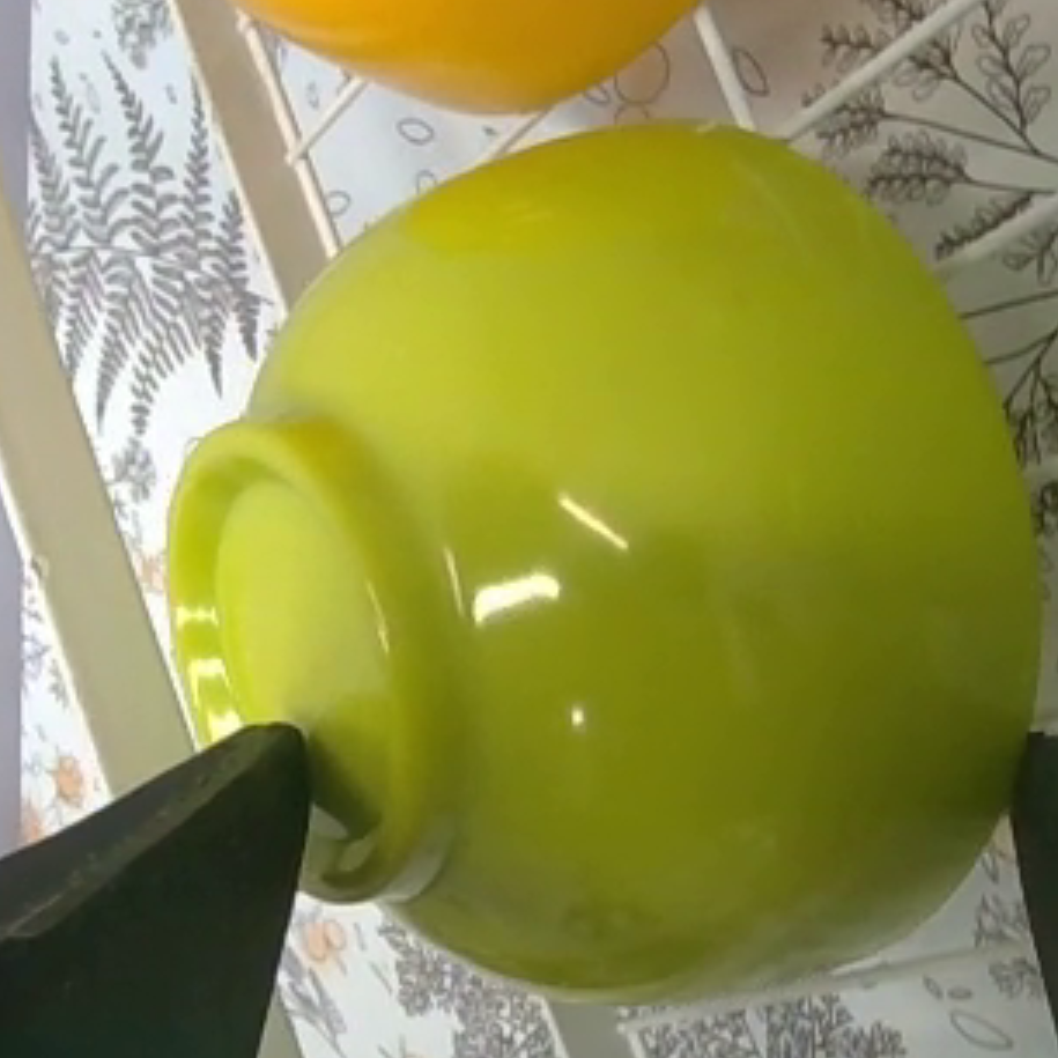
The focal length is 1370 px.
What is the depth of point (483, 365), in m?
0.12
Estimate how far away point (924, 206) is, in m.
0.21
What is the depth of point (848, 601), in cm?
12.3
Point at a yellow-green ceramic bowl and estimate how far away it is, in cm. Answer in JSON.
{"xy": [608, 522], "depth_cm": 12.0}
